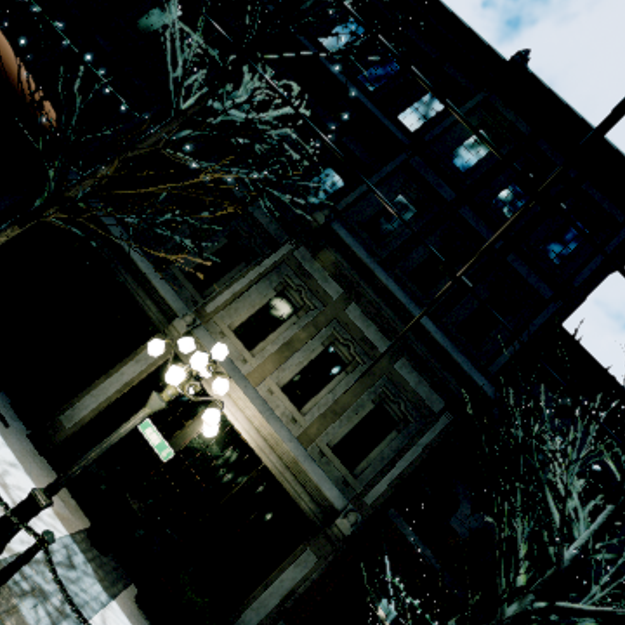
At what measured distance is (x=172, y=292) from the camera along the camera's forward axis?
40.9ft

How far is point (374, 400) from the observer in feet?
39.6

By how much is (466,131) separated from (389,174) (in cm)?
259

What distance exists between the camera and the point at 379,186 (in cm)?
1325

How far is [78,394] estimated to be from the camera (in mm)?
11753

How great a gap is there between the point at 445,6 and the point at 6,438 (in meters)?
14.3

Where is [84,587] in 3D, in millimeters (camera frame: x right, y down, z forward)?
(-3346, 3998, 9393)

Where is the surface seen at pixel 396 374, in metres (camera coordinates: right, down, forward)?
(1.86, 1.22, 12.05)

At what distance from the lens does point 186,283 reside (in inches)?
502

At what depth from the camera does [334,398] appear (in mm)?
12097

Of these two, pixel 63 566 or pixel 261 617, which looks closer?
pixel 63 566

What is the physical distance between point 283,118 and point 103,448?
9.20 metres

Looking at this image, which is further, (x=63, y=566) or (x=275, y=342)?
(x=275, y=342)

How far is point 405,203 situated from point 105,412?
7.93m

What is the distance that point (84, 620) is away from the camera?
7181 millimetres

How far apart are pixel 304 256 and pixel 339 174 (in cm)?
250

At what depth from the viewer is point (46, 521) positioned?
9789 mm

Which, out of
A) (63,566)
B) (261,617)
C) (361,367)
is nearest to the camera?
(63,566)

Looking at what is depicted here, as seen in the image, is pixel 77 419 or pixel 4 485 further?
pixel 77 419

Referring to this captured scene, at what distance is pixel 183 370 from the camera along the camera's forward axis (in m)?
7.56

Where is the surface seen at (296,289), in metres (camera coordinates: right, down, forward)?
(-0.31, -0.61, 12.46)

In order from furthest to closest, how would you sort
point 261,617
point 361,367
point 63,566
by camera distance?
1. point 361,367
2. point 261,617
3. point 63,566

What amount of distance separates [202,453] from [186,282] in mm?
3657
